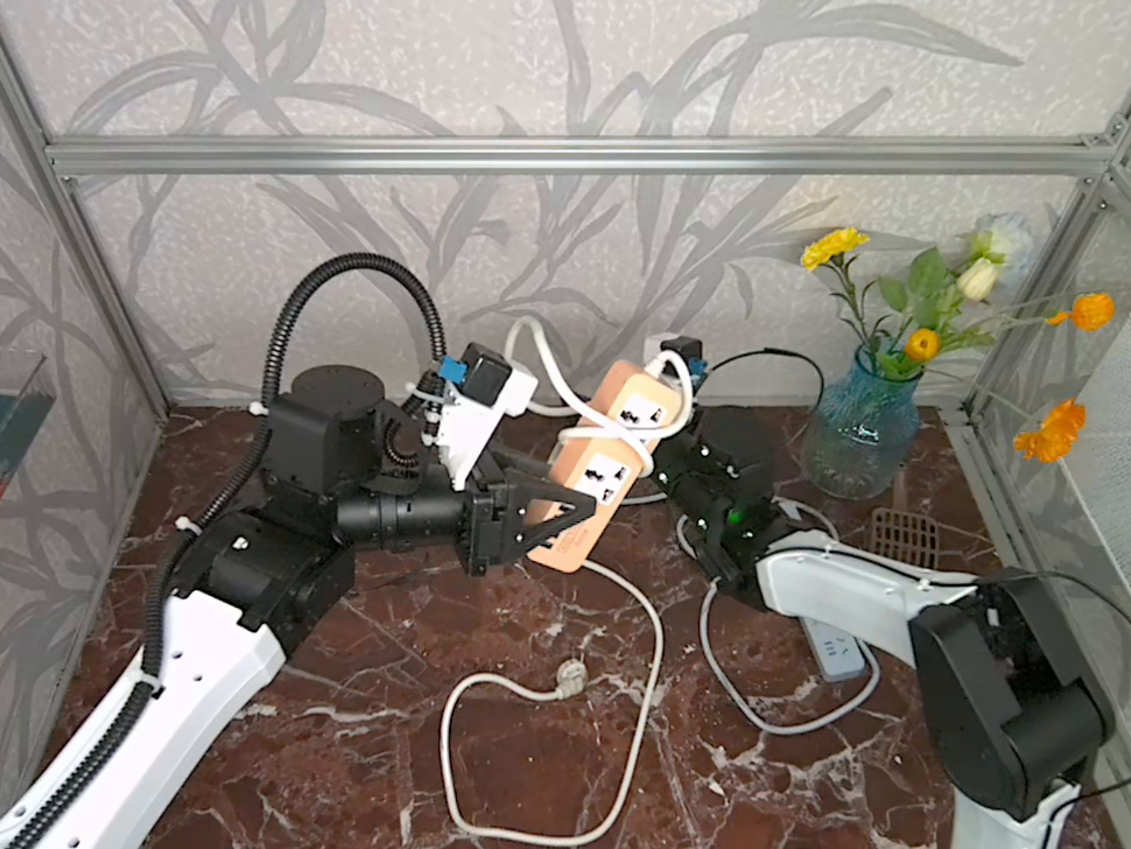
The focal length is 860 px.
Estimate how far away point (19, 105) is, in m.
0.894
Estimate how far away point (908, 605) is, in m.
0.565
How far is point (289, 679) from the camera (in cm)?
96.3
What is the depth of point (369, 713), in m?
0.936
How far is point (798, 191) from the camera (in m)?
1.029
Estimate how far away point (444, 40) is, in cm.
88.8
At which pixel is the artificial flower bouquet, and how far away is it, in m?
(907, 325), 1.018 m
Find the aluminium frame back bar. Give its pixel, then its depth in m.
(1042, 158), 0.962 m
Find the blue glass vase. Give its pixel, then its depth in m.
(862, 430), 1.048 m
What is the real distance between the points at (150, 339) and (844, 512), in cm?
96.4
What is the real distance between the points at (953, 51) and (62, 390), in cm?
107.1
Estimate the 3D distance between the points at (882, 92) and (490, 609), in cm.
72.4
